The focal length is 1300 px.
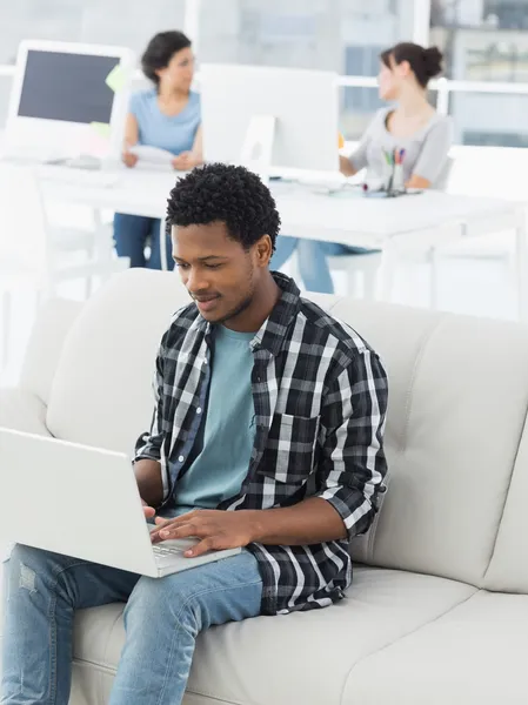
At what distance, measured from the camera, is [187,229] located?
2.00 m

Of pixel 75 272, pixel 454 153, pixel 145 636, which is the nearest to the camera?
pixel 145 636

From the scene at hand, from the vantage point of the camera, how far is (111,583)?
2.01 m

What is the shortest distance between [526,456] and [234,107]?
8.93 feet

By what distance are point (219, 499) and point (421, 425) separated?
0.36 m

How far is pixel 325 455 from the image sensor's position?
6.67ft

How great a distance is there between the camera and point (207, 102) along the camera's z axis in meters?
4.64

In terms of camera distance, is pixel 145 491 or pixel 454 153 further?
pixel 454 153

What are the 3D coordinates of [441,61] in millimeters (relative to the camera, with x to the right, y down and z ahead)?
(666, -1092, 4871)

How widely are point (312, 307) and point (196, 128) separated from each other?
324 cm

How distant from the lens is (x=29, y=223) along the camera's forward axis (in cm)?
426

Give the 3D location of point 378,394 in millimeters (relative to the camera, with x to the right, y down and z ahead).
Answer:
(177, 65, 2010)

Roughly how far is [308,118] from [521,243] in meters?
0.83

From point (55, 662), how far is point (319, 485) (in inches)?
19.2

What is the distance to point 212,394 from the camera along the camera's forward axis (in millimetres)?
2109

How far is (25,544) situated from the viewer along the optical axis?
1.98 metres

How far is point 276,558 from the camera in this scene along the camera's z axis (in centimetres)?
196

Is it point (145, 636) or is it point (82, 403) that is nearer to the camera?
point (145, 636)

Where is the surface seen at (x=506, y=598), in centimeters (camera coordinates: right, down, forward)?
(38, 39, 205)

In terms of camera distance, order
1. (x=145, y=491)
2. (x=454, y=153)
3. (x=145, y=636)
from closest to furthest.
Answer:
(x=145, y=636) < (x=145, y=491) < (x=454, y=153)

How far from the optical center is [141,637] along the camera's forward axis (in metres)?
1.79

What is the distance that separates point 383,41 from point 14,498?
20.2 feet
